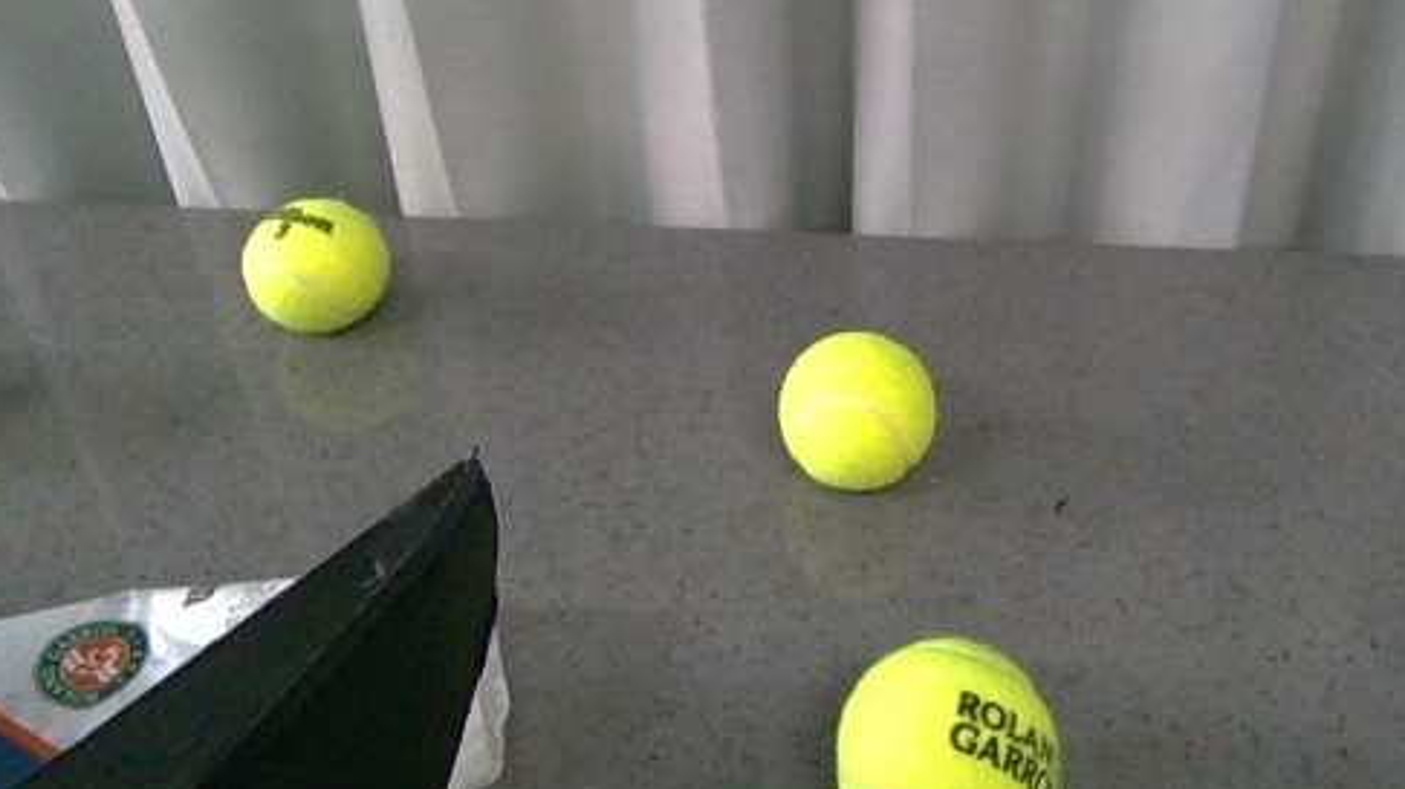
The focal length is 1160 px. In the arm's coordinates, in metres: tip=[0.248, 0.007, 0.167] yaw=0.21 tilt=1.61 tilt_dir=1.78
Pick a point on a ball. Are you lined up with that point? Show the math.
Ball: pixel (949, 747)
Where the gripper would land if lowered vertically: below the image
Gap right in the image ≈ 0.012 m
Gap up in the image ≈ 0.141 m
Image right, in the arm's axes = (cos(yaw), sin(yaw)) = (cos(0.21), sin(0.21)) = (0.978, 0.208)
Image up, in the arm's axes = (-sin(yaw), cos(yaw)) = (-0.208, 0.978)
Move = gap right × image right + gap up × image up = 0.012 × (0.978, 0.208) + 0.141 × (-0.208, 0.978) = (-0.018, 0.140) m
New position = tip + move = (0.248, 0.007) + (-0.018, 0.140) = (0.230, 0.147) m
Distance to move = √((-0.018)² + 0.140²) = 0.141 m
Lined up (within 0.02 m)? 0.141 ≥ 0.02, so no
